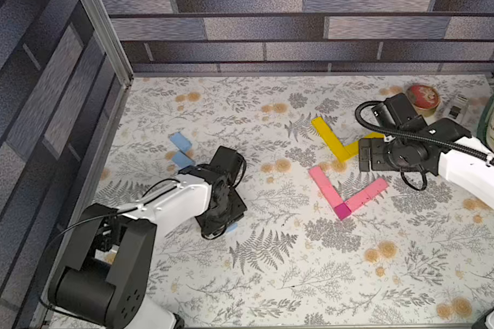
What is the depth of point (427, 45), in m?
1.202
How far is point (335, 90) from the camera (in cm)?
119.9
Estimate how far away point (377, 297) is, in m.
0.824
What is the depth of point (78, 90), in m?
1.012
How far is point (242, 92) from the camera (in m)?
1.192
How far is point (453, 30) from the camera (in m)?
1.164
